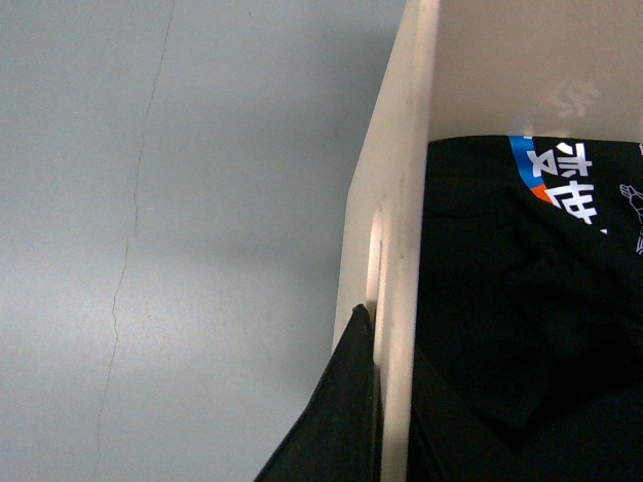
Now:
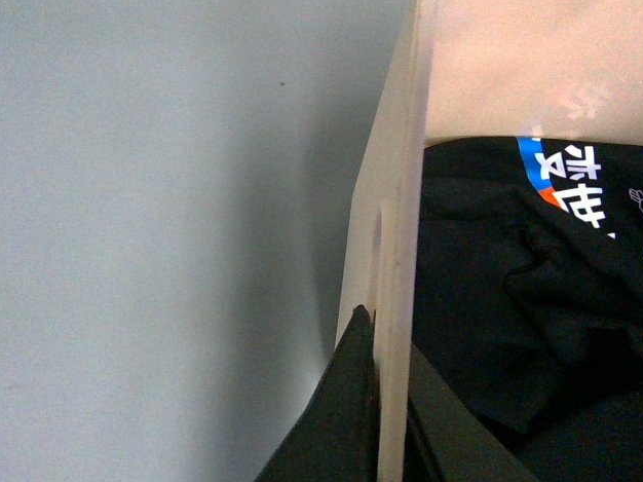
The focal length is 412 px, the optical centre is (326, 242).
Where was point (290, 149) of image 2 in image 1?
[272, 115]
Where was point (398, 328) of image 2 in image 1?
moved
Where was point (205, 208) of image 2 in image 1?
[181, 181]
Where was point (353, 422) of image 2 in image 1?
on the gripper
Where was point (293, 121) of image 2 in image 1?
[275, 85]
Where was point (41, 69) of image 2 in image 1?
out of view
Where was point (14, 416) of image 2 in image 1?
out of view
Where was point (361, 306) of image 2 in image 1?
on the gripper
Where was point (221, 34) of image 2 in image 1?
out of view
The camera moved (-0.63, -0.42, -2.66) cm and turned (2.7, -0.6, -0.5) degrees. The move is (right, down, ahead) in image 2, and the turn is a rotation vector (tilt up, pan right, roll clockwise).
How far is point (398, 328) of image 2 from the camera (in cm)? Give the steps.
Match in image 1: it moved, so can't triangulate
Estimated depth ≈ 6.9 cm
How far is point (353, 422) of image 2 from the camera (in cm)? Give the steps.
Match in image 1: it moves with the camera, so can't triangulate
Estimated depth ≈ 6.3 cm
